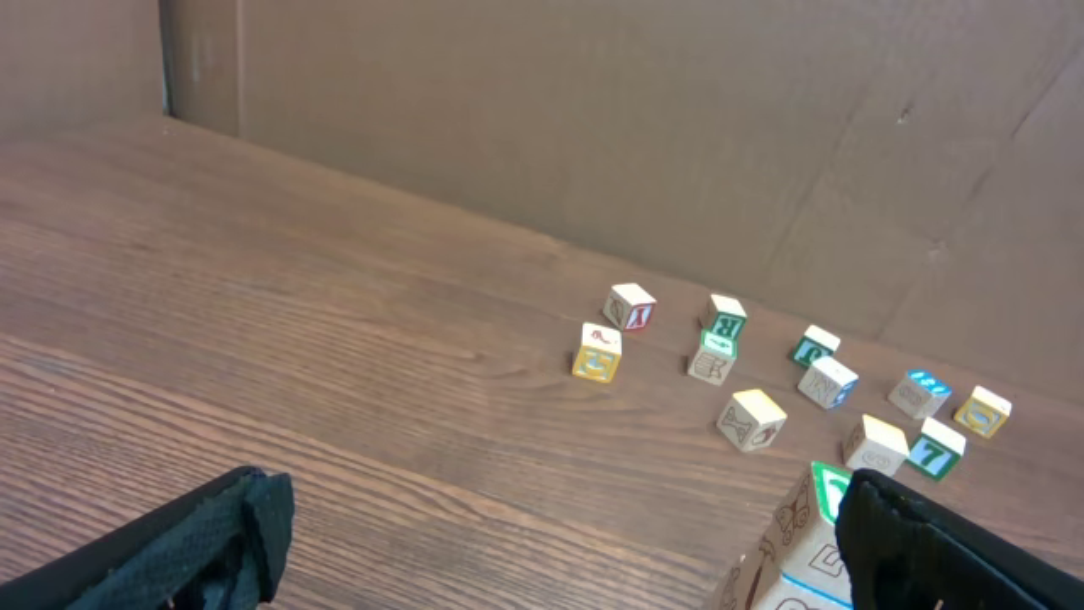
Quick one: tapping the picture cube at pixel (751, 422) to move it nearer the yellow cube at pixel (984, 412). left or right side, as seen in the image? Answer: left
Is it accurate to tell a viewer of this photo that the picture cube at pixel (751, 422) sits on the right side of the yellow cube at pixel (984, 412)? Answer: no
